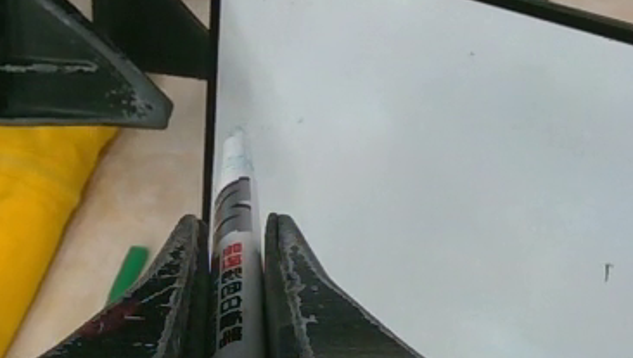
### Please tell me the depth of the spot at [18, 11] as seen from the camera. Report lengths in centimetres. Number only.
29

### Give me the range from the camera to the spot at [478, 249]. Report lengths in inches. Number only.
12

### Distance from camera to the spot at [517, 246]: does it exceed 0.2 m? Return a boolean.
true

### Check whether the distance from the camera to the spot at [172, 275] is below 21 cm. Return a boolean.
true

